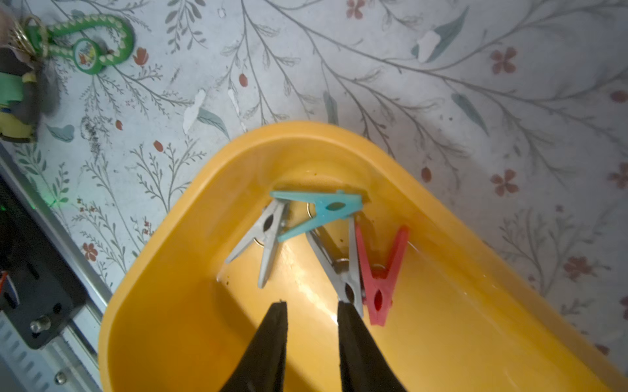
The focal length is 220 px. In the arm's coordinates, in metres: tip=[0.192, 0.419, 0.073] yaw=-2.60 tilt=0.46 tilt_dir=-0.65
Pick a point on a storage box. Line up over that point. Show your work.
Storage box: at (306, 134)
Going straight down, the gripper lands at: (323, 280)
Gap right in the image: about 0.000 m
Gap up in the image: about 0.070 m
Image right, in the arm's axes = (cos(yaw), sin(yaw)) = (cos(-2.60), sin(-2.60)) = (-0.857, -0.516)
Image up, in the arm's axes = (-sin(yaw), cos(yaw)) = (0.516, -0.857)
Move = gap right * image right + gap up * image up = 0.000 * (-0.857, -0.516) + 0.070 * (0.516, -0.857) = (0.036, -0.060) m
Goal = tip + move = (0.192, 0.419) + (0.036, -0.060) = (0.228, 0.359) m
Distance to move = sqrt(0.036^2 + (-0.060)^2) = 0.070 m
Lined up already (within 0.02 m)? 0.070 >= 0.02, so no
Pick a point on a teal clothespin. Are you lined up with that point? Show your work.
Teal clothespin: at (322, 208)
Going straight down, the gripper lands at: (323, 280)
Gap right in the image: about -0.001 m
Gap up in the image: about 0.041 m
Image right, in the arm's axes = (cos(yaw), sin(yaw)) = (cos(-2.60), sin(-2.60)) = (-0.857, -0.516)
Image up, in the arm's axes = (-sin(yaw), cos(yaw)) = (0.516, -0.857)
Move = gap right * image right + gap up * image up = -0.001 * (-0.857, -0.516) + 0.041 * (0.516, -0.857) = (0.022, -0.035) m
Goal = tip + move = (0.192, 0.419) + (0.022, -0.035) = (0.214, 0.384) m
Distance to move = sqrt(0.022^2 + (-0.035)^2) = 0.041 m
Lined up (within 0.02 m)? 0.041 >= 0.02, so no
